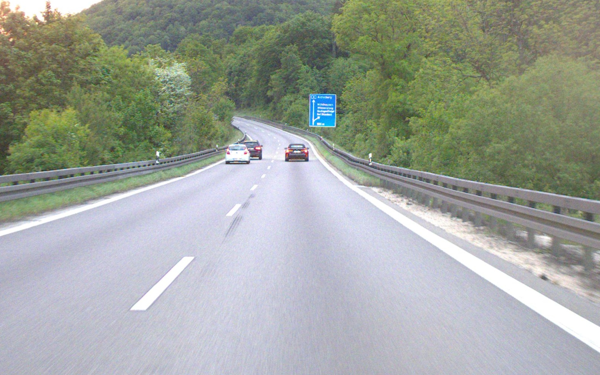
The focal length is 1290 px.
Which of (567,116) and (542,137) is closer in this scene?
(542,137)

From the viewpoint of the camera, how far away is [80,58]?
240 feet

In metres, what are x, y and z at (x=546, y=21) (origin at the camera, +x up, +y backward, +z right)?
(9.97, -78.04, 14.92)

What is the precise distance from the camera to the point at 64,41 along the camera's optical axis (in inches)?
2849

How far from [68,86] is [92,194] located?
34206 millimetres

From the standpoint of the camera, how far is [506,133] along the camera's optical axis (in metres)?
65.0

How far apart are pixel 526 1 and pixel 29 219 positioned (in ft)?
181

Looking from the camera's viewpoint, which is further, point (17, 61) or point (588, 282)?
point (17, 61)

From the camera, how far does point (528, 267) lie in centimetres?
1746

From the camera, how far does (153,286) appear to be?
14.5 metres

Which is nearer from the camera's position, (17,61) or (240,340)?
(240,340)

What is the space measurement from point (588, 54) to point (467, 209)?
4707 centimetres

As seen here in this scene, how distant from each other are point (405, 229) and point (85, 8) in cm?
5352

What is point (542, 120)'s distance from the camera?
61.0 m

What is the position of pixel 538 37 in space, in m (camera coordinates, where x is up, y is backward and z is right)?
(8.95, -77.61, 14.34)

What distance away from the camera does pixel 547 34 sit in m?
73.6

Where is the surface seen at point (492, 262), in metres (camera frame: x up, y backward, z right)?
(-1.04, -17.94, 2.67)

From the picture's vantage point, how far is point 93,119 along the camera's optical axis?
181 ft

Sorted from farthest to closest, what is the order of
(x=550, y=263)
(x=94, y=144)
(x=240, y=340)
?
1. (x=94, y=144)
2. (x=550, y=263)
3. (x=240, y=340)

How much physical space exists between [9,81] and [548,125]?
28679mm

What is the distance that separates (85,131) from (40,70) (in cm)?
2111

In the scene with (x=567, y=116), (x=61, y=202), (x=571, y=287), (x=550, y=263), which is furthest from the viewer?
(x=567, y=116)

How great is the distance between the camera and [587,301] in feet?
44.6
